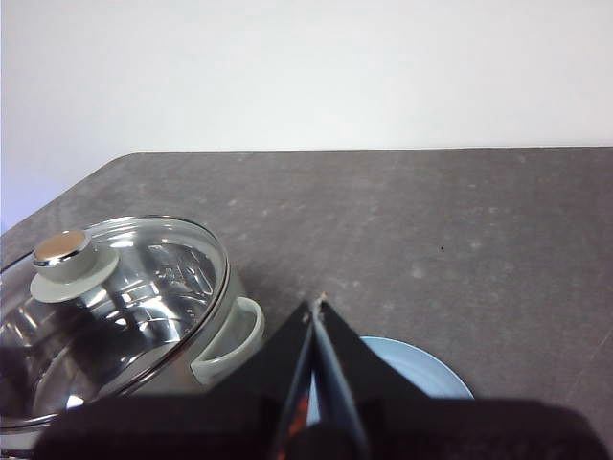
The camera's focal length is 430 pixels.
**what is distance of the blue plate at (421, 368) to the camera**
39.8cm

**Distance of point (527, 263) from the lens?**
50.3cm

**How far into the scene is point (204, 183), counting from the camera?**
84.0cm

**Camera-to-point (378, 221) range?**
62.6cm

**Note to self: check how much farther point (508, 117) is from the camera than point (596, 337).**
29.9cm

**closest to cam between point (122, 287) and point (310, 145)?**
point (122, 287)

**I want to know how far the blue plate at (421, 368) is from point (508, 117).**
48.7cm

